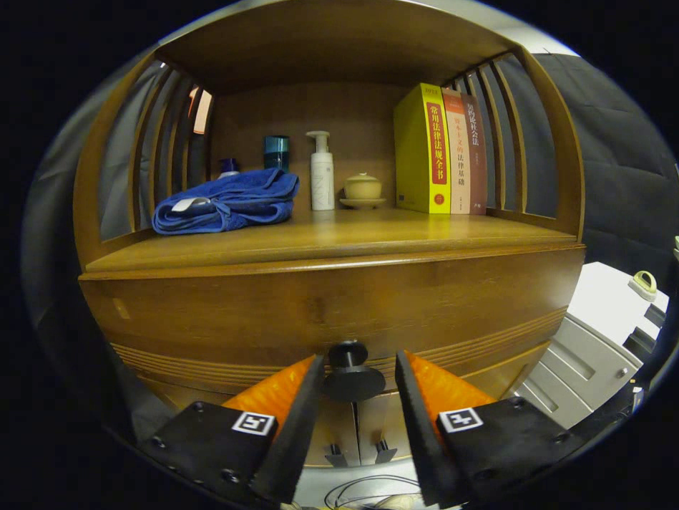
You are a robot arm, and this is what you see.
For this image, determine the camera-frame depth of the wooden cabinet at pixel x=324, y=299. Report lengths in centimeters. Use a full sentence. From the viewpoint of this photo, the wooden cabinet at pixel x=324, y=299 is 14.1 centimeters away.
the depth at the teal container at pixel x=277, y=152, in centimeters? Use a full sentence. The range from the camera to the teal container at pixel x=277, y=152 is 40.5 centimeters.
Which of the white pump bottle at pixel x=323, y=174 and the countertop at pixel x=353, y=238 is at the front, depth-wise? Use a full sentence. Measured from the camera, the closer of the white pump bottle at pixel x=323, y=174 and the countertop at pixel x=353, y=238 is the countertop.
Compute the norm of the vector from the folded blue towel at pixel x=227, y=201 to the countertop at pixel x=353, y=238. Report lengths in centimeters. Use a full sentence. The distance from the folded blue towel at pixel x=227, y=201 to the countertop at pixel x=353, y=238 is 15.5 centimeters.
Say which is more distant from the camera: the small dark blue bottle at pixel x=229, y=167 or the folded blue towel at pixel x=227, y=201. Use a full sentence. From the camera's viewpoint, the farther of the small dark blue bottle at pixel x=229, y=167 and the folded blue towel at pixel x=227, y=201 is the small dark blue bottle.
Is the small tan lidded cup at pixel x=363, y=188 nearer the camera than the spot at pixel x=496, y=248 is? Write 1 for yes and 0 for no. 0
